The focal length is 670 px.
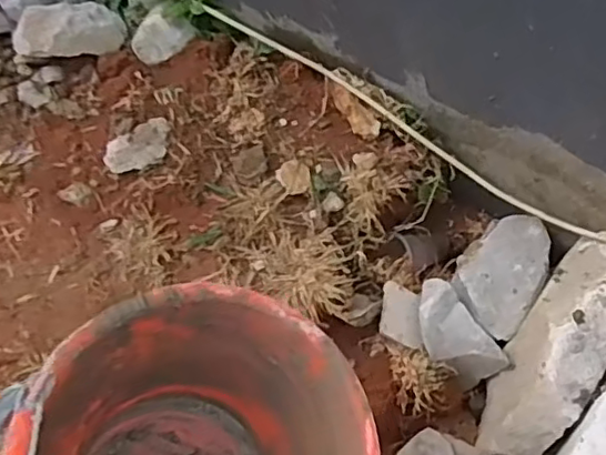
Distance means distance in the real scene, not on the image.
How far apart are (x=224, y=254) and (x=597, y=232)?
1.582 feet

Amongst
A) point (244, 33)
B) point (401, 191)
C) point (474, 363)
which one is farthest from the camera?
point (244, 33)

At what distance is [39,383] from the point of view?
1.477ft

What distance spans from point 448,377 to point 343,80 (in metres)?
0.427

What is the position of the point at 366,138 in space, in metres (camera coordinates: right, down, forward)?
(0.091, -0.120, 0.909)

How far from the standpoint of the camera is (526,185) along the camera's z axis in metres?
0.851

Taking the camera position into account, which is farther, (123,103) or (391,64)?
(123,103)

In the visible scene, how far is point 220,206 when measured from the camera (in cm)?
93.2

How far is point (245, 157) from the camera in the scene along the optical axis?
93.4cm

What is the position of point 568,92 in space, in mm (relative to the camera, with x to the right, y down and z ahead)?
(275, -139, 661)

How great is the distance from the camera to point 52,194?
0.983 metres

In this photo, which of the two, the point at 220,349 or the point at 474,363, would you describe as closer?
the point at 220,349

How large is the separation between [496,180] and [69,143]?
0.603 meters

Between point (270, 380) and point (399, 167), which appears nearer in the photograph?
point (270, 380)

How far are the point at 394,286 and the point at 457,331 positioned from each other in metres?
0.115

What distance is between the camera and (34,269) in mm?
942

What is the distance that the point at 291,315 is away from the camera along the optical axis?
0.535 meters

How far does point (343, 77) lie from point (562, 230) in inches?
14.44

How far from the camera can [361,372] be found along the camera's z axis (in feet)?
2.831

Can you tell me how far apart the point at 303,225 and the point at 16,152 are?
435mm

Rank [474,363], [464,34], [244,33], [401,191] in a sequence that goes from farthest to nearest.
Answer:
[244,33] → [401,191] → [474,363] → [464,34]

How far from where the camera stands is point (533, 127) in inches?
29.06

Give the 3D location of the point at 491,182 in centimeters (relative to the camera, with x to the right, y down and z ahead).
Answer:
(25.7, -6.1, 88.2)
